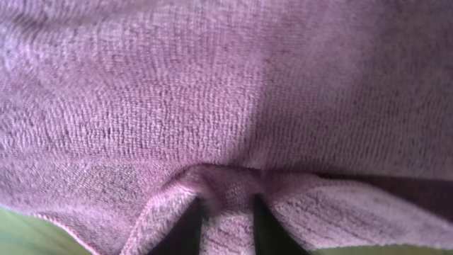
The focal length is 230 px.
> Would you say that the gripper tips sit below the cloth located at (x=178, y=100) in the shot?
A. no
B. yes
B
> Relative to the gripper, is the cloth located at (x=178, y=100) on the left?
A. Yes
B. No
A
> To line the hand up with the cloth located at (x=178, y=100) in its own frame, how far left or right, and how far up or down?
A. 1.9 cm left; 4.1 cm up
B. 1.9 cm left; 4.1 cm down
A
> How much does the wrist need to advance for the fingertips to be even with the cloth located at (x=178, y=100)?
2.0 cm
